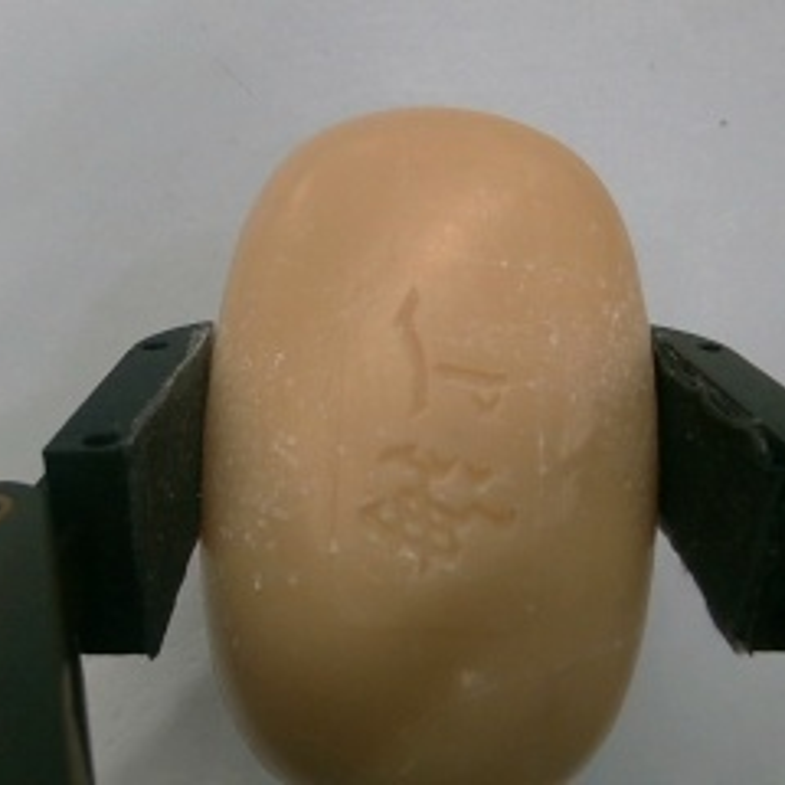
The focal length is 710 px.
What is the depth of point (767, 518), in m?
0.07
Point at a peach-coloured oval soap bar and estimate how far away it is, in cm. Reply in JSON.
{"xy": [430, 492], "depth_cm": 8.1}
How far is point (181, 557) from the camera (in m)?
0.09
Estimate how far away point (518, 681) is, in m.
0.08
